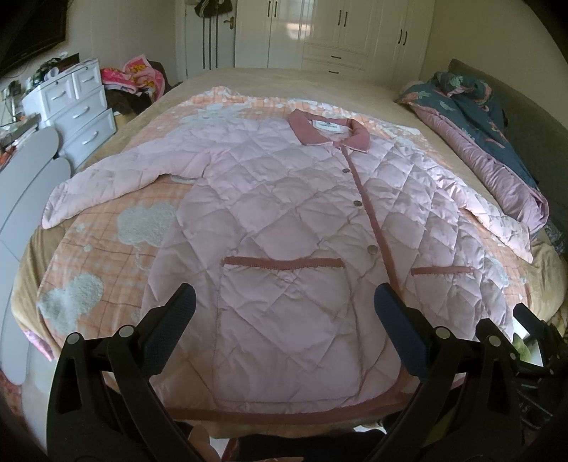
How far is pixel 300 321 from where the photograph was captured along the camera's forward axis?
0.209 metres

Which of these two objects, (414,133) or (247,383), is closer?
(247,383)

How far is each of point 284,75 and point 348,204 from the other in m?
1.298

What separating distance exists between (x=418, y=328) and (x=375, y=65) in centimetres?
303.1

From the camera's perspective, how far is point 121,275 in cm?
24.0

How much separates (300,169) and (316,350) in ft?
1.036

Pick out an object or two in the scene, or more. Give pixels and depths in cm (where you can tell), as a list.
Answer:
- orange checked blanket [116, 227]: 29.2 cm
- beige bed [248, 78]: 104.6 cm
- pale pink quilted jacket [284, 213]: 31.6 cm
- bunched dark floral duvet [479, 117]

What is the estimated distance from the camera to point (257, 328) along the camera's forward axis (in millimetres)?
204

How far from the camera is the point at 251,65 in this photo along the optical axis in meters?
2.096

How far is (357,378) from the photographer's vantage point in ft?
0.582

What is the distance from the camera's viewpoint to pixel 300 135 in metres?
0.495

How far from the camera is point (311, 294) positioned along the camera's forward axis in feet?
0.756

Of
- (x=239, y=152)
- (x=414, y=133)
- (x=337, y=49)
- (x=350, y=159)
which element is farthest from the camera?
(x=337, y=49)

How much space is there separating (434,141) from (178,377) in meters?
1.131

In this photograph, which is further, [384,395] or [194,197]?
[194,197]

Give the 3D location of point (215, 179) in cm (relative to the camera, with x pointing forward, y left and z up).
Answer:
(35.0, 11.5, 7.9)

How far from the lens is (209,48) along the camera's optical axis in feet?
7.245

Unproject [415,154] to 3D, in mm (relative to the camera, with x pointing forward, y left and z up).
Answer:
(494, -356, 194)
